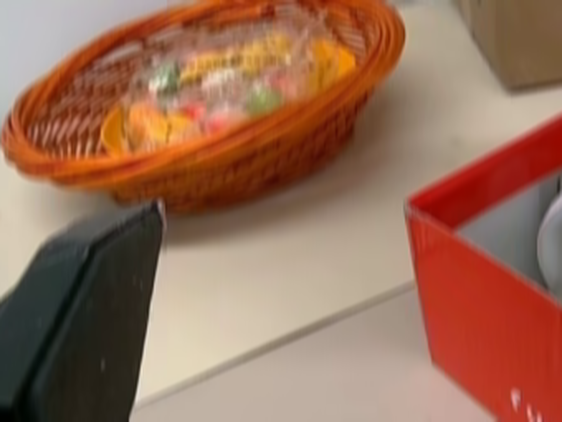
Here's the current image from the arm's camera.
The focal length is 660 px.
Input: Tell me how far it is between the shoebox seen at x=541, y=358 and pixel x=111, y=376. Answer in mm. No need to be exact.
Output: 159
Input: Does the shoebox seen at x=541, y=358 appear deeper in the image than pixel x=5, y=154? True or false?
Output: False
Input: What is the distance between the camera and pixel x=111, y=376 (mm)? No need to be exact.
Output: 81
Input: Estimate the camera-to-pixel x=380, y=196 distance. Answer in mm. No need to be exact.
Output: 382
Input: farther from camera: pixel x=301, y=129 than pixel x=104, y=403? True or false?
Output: True
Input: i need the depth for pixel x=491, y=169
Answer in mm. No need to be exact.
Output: 247
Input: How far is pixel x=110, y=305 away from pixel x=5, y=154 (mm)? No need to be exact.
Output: 358
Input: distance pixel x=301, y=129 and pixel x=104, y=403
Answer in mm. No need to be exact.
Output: 282
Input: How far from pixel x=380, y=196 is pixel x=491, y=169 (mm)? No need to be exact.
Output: 137
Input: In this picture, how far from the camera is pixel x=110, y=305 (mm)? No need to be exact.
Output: 80
